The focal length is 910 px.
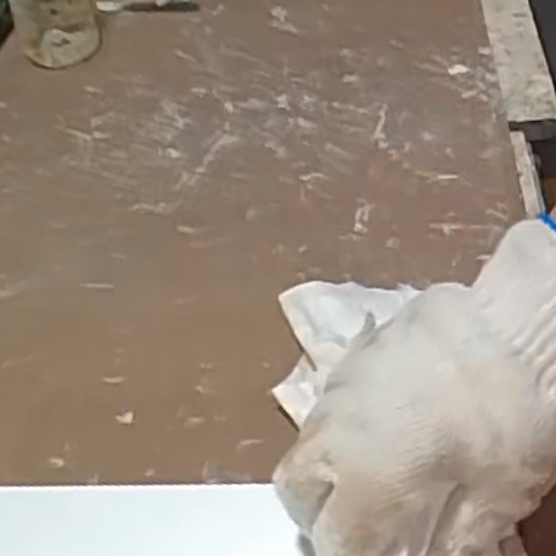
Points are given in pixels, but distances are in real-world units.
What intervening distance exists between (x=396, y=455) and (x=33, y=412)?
0.843ft

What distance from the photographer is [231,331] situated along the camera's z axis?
52.7 centimetres

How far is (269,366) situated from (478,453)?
20.3 cm

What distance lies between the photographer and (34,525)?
412 mm

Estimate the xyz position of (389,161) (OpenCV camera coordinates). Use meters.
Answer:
(0.076, -0.080, 0.620)

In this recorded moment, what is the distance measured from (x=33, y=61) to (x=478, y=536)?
59.5 cm

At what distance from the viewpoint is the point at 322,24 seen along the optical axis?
785 millimetres

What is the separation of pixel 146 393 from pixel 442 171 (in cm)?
24.6

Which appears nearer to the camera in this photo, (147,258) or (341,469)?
(341,469)

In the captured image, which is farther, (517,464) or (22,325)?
(22,325)

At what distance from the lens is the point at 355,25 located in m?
0.774

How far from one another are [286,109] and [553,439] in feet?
1.397

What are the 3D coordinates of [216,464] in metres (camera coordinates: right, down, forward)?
(-0.031, 0.094, 0.468)

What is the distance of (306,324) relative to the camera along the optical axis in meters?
0.484

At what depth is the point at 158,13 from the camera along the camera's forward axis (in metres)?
0.834

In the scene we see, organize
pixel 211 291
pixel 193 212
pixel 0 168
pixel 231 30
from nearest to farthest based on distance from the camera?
pixel 211 291, pixel 193 212, pixel 0 168, pixel 231 30

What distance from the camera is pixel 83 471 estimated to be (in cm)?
47.6

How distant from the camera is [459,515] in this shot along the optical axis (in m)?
0.326

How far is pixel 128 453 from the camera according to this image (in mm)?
480

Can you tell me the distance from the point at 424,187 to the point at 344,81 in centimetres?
15.4

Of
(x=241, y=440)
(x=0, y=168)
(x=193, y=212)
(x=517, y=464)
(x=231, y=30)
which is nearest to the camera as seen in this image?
(x=517, y=464)

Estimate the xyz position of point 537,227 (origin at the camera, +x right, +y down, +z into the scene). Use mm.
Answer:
(97, -19, 339)

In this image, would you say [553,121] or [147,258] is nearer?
[147,258]
